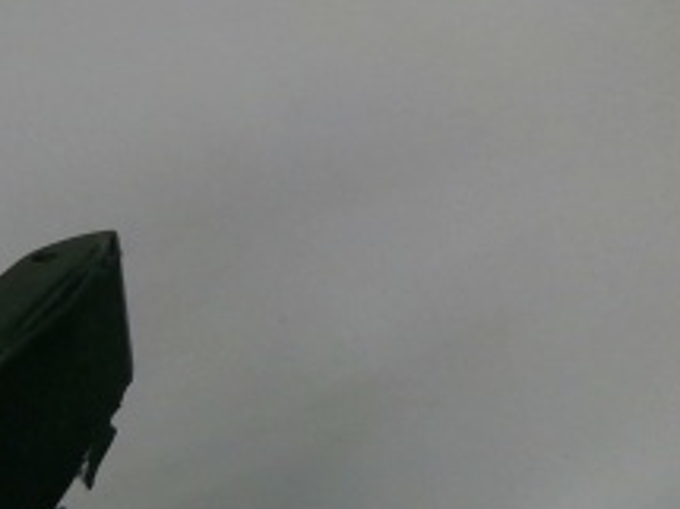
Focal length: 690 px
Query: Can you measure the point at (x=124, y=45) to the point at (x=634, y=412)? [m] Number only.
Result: 0.188
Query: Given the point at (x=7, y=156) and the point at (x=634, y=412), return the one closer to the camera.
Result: point at (x=634, y=412)
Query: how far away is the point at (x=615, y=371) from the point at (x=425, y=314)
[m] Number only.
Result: 0.049
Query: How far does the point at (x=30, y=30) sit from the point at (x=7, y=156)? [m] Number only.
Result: 0.057
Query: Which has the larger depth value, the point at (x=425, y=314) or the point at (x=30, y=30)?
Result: point at (x=30, y=30)
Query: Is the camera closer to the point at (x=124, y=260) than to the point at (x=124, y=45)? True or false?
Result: true
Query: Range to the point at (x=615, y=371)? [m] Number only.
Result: 0.172
